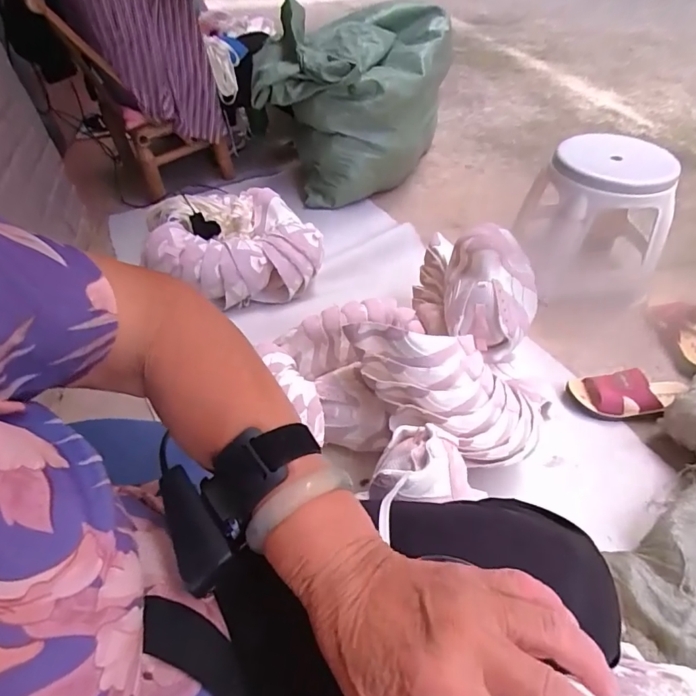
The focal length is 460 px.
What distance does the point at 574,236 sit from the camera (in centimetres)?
103.0

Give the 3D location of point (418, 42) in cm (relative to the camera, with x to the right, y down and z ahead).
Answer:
(20.4, -89.1, 132.7)

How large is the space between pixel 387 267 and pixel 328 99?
17.80 inches

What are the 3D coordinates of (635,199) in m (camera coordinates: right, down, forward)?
(0.570, -0.298, 0.930)

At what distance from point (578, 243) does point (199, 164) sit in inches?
47.18

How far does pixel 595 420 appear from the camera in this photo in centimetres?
90.5

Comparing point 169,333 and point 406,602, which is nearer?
point 406,602

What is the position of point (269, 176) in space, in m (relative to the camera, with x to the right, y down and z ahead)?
(-0.257, -0.563, 1.487)

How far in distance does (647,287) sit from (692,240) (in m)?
0.453

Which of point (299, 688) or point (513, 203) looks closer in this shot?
point (299, 688)

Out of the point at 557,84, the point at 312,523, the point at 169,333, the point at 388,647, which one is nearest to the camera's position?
the point at 388,647

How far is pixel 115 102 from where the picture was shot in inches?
49.16

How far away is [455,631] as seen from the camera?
0.202 m

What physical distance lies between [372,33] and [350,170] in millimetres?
353

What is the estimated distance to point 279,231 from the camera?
1.058 meters

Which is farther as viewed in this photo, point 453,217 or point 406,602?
point 453,217

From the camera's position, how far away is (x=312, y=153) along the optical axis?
135.1 cm

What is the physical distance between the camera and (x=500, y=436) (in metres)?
0.698

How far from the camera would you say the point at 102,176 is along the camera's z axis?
1.624 metres

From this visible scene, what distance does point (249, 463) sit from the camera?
25.7 cm

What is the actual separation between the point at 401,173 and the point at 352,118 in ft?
0.710

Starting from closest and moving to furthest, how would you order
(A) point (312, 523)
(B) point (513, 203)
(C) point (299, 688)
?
(A) point (312, 523) → (C) point (299, 688) → (B) point (513, 203)

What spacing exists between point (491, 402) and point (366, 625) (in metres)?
0.530
